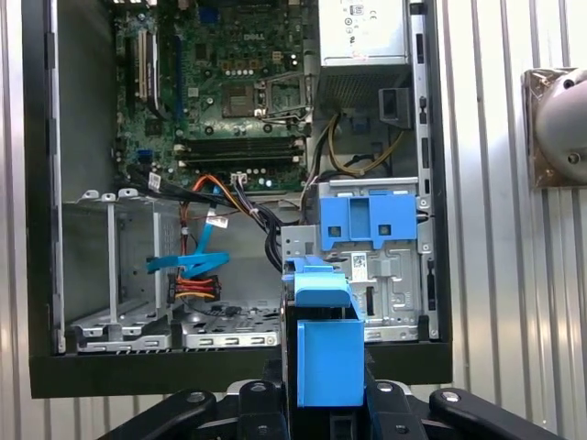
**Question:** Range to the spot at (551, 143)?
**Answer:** About 18.0 in

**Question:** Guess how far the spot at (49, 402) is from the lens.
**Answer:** About 18.8 in

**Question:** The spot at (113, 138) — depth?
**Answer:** About 17.9 in

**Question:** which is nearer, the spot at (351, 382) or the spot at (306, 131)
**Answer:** The spot at (351, 382)

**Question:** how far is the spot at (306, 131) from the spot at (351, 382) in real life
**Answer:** About 15.6 in

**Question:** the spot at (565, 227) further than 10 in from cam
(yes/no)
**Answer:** Yes

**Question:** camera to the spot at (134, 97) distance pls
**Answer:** About 18.3 in

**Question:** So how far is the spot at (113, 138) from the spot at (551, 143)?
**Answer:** About 21.8 in

